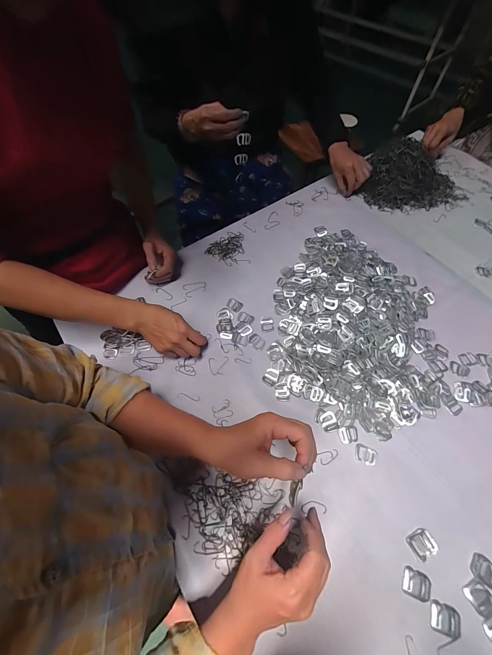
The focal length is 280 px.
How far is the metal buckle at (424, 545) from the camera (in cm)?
39.9
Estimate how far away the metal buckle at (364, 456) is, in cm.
45.5
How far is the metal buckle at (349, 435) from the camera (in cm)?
46.9
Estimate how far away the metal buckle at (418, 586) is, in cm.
37.9
